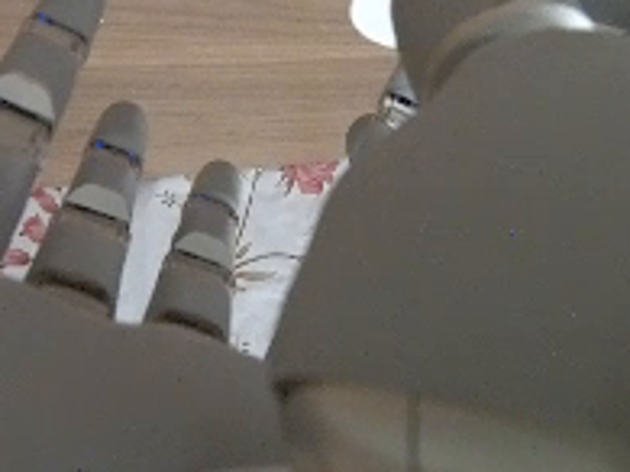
Q1. Depth ordering question: the surface at column 82, row 92 in front of the surface at column 318, row 108 relative to the camera? Yes or no?
A1. yes

Q2. Please report the distance between the lens and the surface at column 334, row 166. (Unit: centimeters) Number only.
A2. 66.0

Q3. Looking at this photo, what's the depth of the surface at column 260, row 299 in centimeters? Number only.
A3. 60.0

Q4. Give the depth of the surface at column 159, row 250 relative to the camera. (Unit: centimeters) Number only.
A4. 57.8

